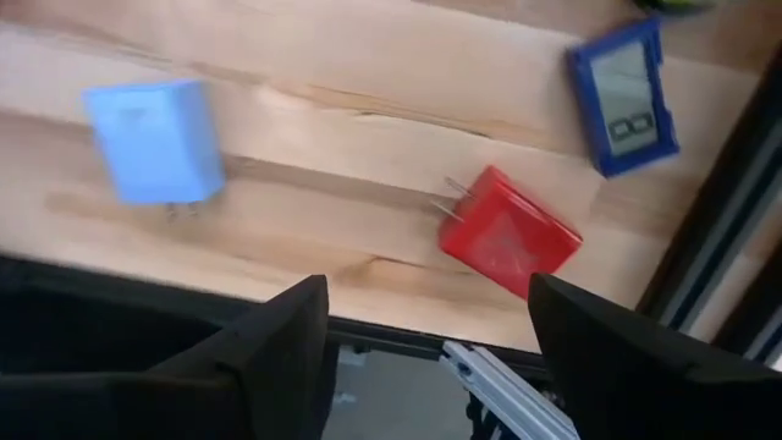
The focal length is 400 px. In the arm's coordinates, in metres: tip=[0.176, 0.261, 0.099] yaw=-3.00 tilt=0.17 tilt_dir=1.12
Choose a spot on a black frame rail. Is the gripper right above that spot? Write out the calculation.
Black frame rail: at (721, 232)
Spot straight below the gripper: (440, 154)
Gap right in the image ~ 0.144 m
Gap up in the image ~ -0.031 m
Image right, in the arm's axes = (cos(yaw), sin(yaw)) = (cos(-3.00), sin(-3.00)) = (-0.990, -0.141)
Image up, in the arm's axes = (-sin(yaw), cos(yaw)) = (0.141, -0.990)
Move = gap right * image right + gap up * image up = 0.144 * (-0.990, -0.141) + (-0.031) * (0.141, -0.990) = (-0.147, 0.010) m
New position = tip + move = (0.176, 0.261) + (-0.147, 0.010) = (0.029, 0.271) m
Length of the move = sqrt((-0.147)**2 + 0.010**2) = 0.147 m
Lined up (within 0.02 m)? 0.147 >= 0.02, so no
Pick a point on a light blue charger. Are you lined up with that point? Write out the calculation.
Light blue charger: at (154, 139)
Spot straight below the gripper: (440, 154)
Gap right in the image ~ -0.132 m
Gap up in the image ~ 0.014 m
Image right, in the arm's axes = (cos(yaw), sin(yaw)) = (cos(-3.00), sin(-3.00)) = (-0.990, -0.141)
Image up, in the arm's axes = (-sin(yaw), cos(yaw)) = (0.141, -0.990)
Move = gap right * image right + gap up * image up = -0.132 * (-0.990, -0.141) + 0.014 * (0.141, -0.990) = (0.133, 0.005) m
New position = tip + move = (0.176, 0.261) + (0.133, 0.005) = (0.309, 0.266) m
Length of the move = sqrt(0.133**2 + 0.005**2) = 0.133 m
Lined up (within 0.02 m)? 0.133 >= 0.02, so no
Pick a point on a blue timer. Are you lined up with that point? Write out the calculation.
Blue timer: at (623, 110)
Spot straight below the gripper: (440, 154)
Gap right in the image ~ 0.086 m
Gap up in the image ~ 0.025 m
Image right, in the arm's axes = (cos(yaw), sin(yaw)) = (cos(-3.00), sin(-3.00)) = (-0.990, -0.141)
Image up, in the arm's axes = (-sin(yaw), cos(yaw)) = (0.141, -0.990)
Move = gap right * image right + gap up * image up = 0.086 * (-0.990, -0.141) + 0.025 * (0.141, -0.990) = (-0.082, -0.037) m
New position = tip + move = (0.176, 0.261) + (-0.082, -0.037) = (0.094, 0.224) m
Length of the move = sqrt((-0.082)**2 + (-0.037)**2) = 0.090 m
Lined up (within 0.02 m)? 0.090 >= 0.02, so no
